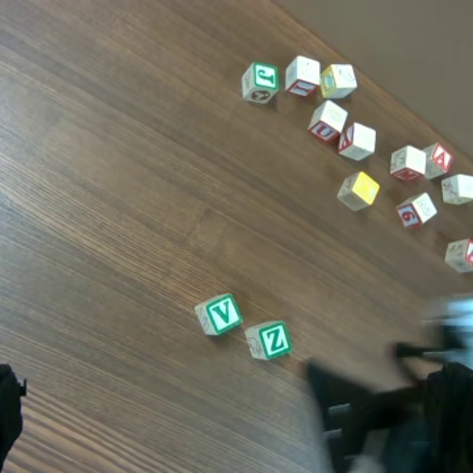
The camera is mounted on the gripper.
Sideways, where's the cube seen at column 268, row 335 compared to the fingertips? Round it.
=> right 4 cm
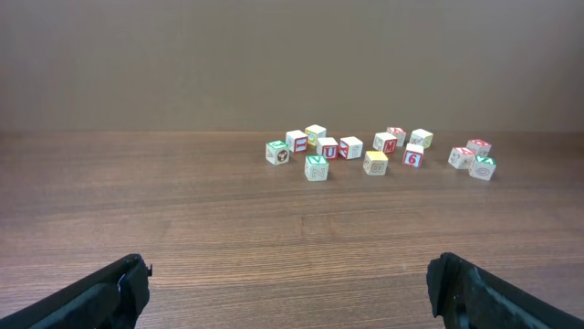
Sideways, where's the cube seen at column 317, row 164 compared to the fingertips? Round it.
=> right 4 cm
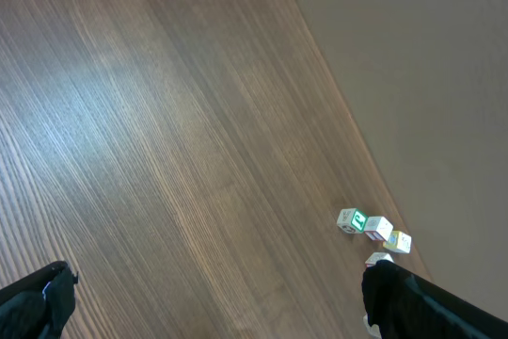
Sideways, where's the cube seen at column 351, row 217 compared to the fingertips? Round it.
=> right 20 cm
